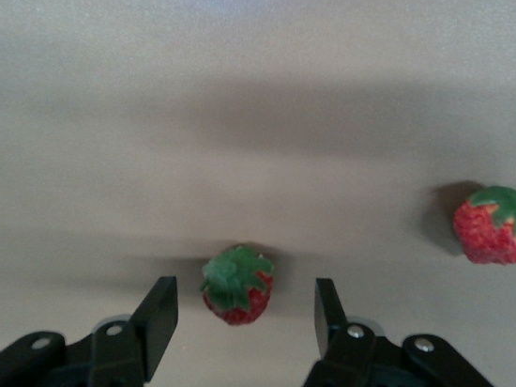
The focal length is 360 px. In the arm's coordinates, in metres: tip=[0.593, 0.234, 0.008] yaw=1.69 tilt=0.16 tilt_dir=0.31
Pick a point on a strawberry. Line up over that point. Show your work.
Strawberry: at (237, 284)
Going straight down, the gripper lands at: (248, 295)
Offset right in the image ≈ -0.004 m
Offset up in the image ≈ 0.017 m
Image right, in the arm's axes = (cos(yaw), sin(yaw)) = (cos(1.69), sin(1.69)) = (-0.119, 0.993)
Image up, in the arm's axes = (-sin(yaw), cos(yaw)) = (-0.993, -0.119)
Move = offset right × image right + offset up × image up = -0.004 × (-0.119, 0.993) + 0.017 × (-0.993, -0.119) = (-0.016, -0.006) m
New position = tip + move = (0.593, 0.234) + (-0.016, -0.006) = (0.577, 0.228) m
Distance to move = √((-0.016)² + (-0.006)²) = 0.017 m
Already lined up (within 0.02 m)? 0.017 < 0.02, so yes
